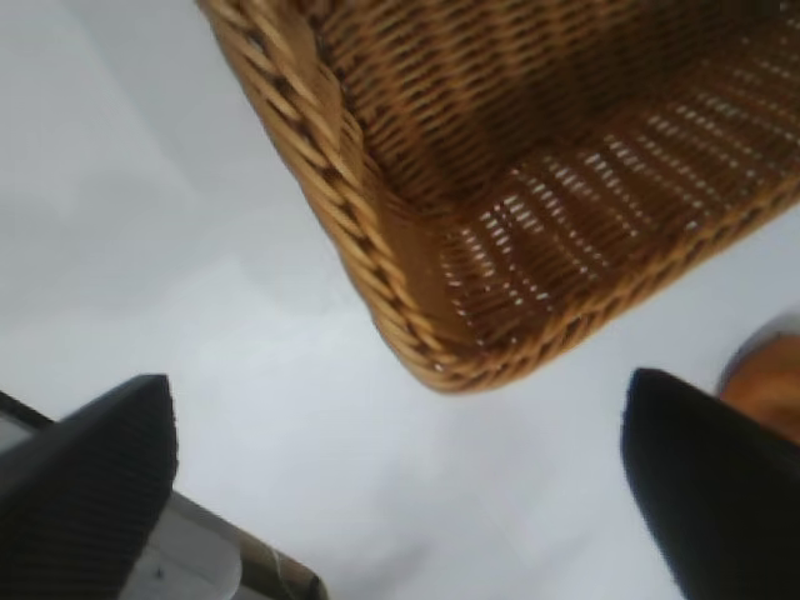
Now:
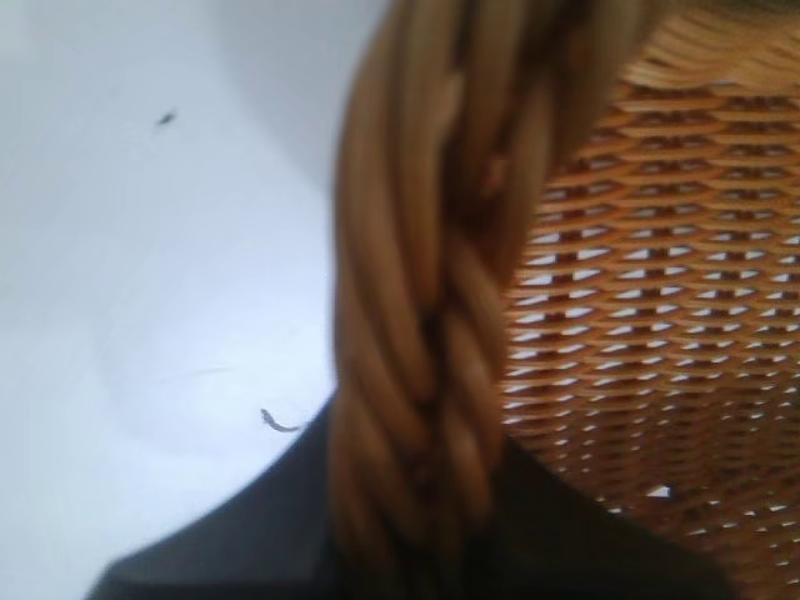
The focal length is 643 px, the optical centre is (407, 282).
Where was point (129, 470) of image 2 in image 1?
[260, 279]
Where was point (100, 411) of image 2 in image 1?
[230, 218]
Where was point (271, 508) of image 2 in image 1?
on the gripper
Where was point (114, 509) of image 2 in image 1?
[251, 322]
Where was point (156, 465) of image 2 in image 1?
[284, 272]
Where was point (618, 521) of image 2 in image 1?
on the gripper
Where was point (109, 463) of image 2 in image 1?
[243, 272]
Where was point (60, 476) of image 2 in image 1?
[202, 291]
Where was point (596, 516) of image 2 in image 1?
on the gripper
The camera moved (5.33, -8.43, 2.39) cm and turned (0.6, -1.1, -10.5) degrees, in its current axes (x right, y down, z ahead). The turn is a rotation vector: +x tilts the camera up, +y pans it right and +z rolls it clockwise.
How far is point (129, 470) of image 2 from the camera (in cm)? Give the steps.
Same point in image 1: (260, 279)
Lens distortion: small
Corrected for the turn = (260, 279) rotated by (-0.6, 1.1, 10.5) degrees = (275, 260)
Disparity in y = 260 - 470 = -210 px
Pixels from centre = 260 - 282 = -22 px
Depth = (focal length × move down - pixels from centre × move ahead) / disparity = (643 × (-8.43) - (-22) × 2.39) / (-210) = (-5420.49 - (-52.58)) / (-210) = -5367.91 / (-210) = 25.6 cm
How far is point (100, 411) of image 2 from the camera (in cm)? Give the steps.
Same point in image 1: (230, 218)
Lens distortion: small
Corrected for the turn = (230, 218) rotated by (-0.6, 1.1, 10.5) degrees = (257, 195)
Disparity in y = 195 - 411 = -216 px
Pixels from centre = 195 - 282 = -87 px
Depth = (focal length × move down - pixels from centre × move ahead) / disparity = (643 × (-8.43) - (-87) × 2.39) / (-216) = (-5420.49 - (-207.93)) / (-216) = -5212.56 / (-216) = 24.1 cm
